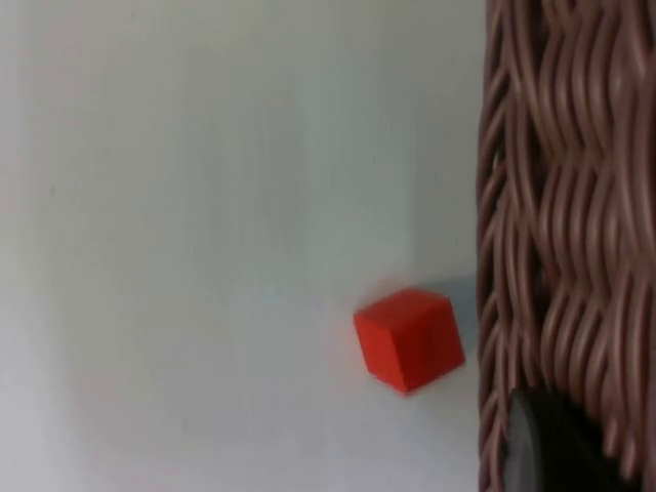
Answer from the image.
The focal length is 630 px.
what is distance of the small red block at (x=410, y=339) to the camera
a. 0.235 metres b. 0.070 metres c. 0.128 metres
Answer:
a. 0.235 metres
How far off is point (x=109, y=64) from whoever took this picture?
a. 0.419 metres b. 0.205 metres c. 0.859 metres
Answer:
b. 0.205 metres
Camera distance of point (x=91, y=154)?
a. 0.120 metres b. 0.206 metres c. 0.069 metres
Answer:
b. 0.206 metres
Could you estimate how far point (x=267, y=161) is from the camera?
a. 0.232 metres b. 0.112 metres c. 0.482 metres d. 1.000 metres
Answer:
a. 0.232 metres
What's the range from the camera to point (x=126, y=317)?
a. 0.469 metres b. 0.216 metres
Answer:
b. 0.216 metres
